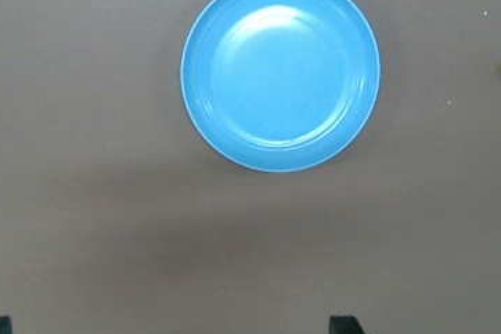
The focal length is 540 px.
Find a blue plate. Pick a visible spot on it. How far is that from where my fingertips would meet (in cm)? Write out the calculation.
Where the fingertips would meet: pixel (172, 328), depth ≈ 16.4 cm
Blue plate: pixel (280, 67), depth ≈ 54.7 cm
Forward = object depth − fingertip depth = 54.7 − 16.4 = 38.3 cm
Right of the fingertips ≈ 8.6 cm
Down from the fingertips ≈ -12.1 cm
Straight-line distance = √(forward² + right² + down²) = √(38.3² + 8.6² + (-12.1)²) = 41.1 cm
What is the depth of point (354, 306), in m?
0.593
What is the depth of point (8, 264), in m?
0.594
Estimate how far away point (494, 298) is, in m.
0.588
